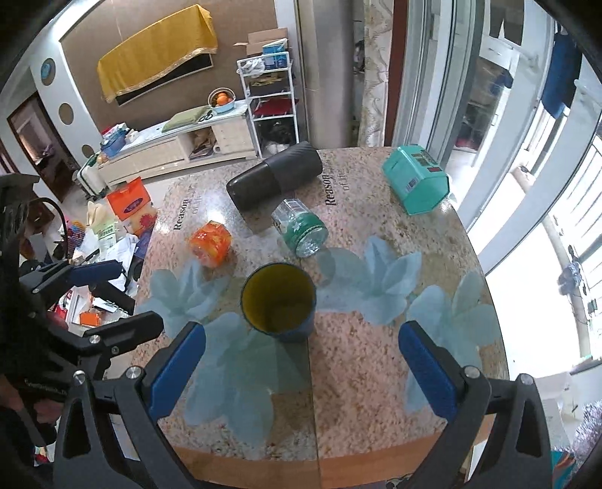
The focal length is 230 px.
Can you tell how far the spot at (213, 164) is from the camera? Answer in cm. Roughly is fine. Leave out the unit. 171
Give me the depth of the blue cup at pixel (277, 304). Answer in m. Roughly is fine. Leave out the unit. 0.32
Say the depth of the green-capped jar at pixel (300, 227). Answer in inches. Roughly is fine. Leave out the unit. 13
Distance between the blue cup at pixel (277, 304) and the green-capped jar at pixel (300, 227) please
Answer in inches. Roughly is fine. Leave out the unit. 4
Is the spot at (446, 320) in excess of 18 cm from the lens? Yep.
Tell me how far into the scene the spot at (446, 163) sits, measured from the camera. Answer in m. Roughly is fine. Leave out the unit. 0.96
